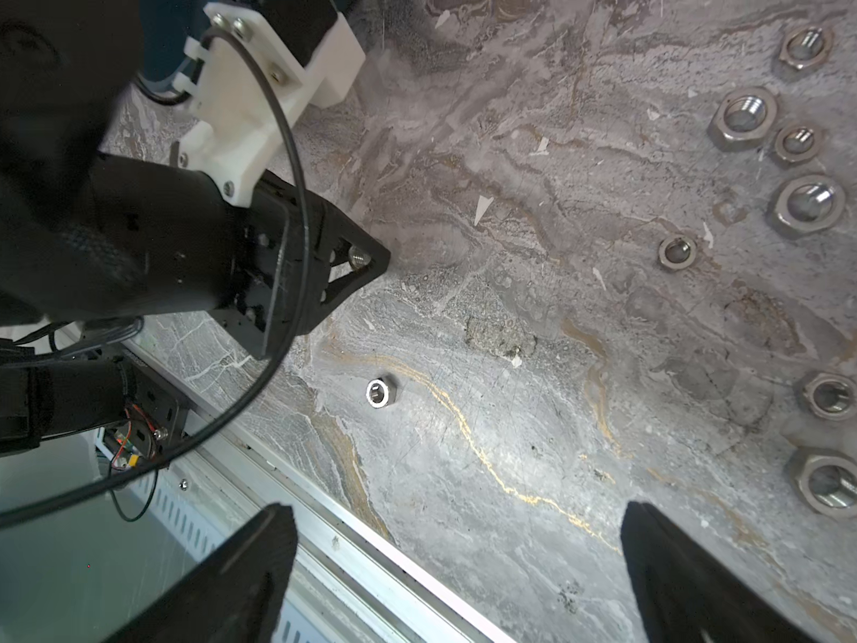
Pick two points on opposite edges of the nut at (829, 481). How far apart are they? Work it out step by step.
Actual size: about 2.6 cm
Edges: (812, 508), (846, 456)
Size in the image = sqrt((846 - 812)^2 + (508 - 456)^2) = 62 px
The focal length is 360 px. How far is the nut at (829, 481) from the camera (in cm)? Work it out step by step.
Depth = focal length * actual size / size in the image = 360 * 2.6 / 62 = 15.1 cm
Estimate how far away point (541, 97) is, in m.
0.221
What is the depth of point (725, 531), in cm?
17.7
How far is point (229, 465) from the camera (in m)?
0.319
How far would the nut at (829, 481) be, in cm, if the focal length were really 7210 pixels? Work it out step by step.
Depth = focal length * actual size / size in the image = 7210 * 2.6 / 62 = 302.4 cm
